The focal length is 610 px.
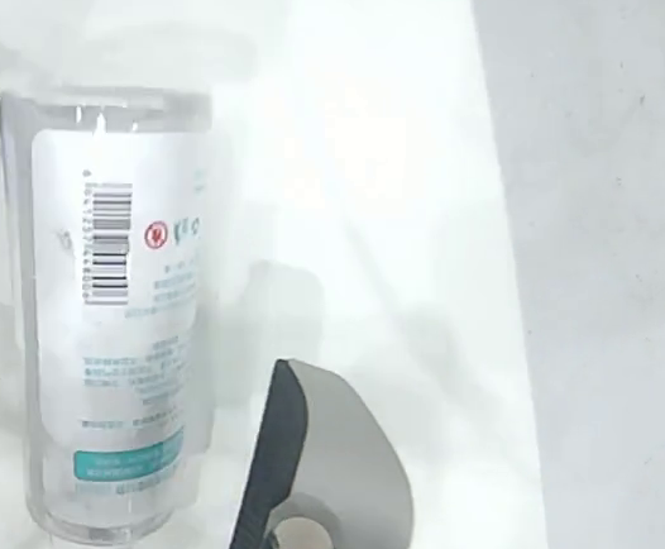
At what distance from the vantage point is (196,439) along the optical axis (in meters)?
0.161

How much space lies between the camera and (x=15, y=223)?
5.54 inches

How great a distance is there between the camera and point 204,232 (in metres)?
0.145

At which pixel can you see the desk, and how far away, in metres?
(343, 94), 0.139 metres

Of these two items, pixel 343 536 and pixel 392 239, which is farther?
pixel 392 239

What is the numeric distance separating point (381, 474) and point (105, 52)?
0.337 feet

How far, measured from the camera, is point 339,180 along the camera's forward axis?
0.144 m

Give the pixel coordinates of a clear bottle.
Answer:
(119, 308)

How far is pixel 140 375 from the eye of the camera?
0.123 meters

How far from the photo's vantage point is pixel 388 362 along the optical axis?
15.8cm

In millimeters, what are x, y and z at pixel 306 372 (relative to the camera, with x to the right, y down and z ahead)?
(-4, 19, 114)

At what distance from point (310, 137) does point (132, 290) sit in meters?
0.052

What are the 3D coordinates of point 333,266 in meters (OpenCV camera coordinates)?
(0.001, 0.000, 0.149)

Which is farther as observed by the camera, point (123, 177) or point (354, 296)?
point (354, 296)

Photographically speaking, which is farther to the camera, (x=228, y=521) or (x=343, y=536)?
(x=228, y=521)

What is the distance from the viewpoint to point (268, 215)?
145mm

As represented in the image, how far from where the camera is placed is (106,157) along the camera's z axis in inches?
4.19

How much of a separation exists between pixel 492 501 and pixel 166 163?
12.1 centimetres

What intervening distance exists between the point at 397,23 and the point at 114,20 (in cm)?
5.7
